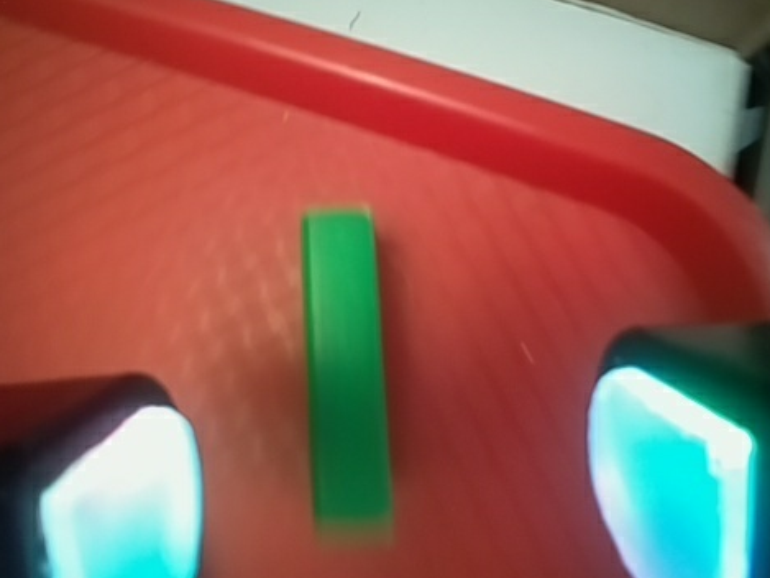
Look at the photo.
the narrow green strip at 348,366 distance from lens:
10 centimetres
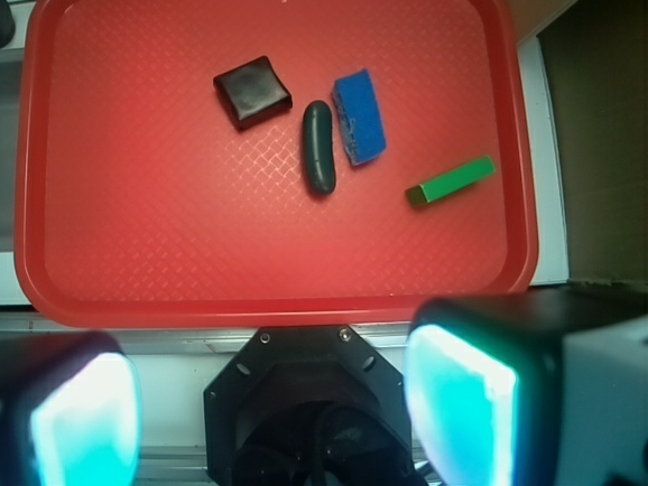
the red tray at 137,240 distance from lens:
29 centimetres
